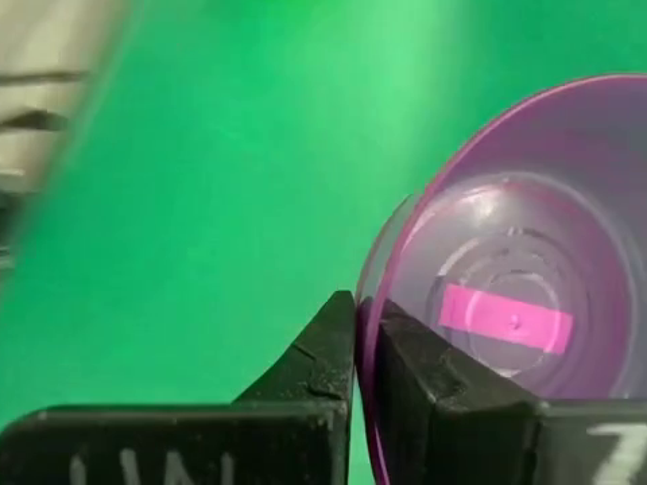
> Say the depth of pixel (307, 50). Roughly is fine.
I'd say 32 cm.
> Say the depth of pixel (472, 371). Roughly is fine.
I'd say 7 cm.
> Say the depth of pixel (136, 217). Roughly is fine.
I'd say 29 cm.
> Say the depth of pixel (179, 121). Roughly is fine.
I'd say 32 cm.
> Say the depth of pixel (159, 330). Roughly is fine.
I'd say 25 cm.
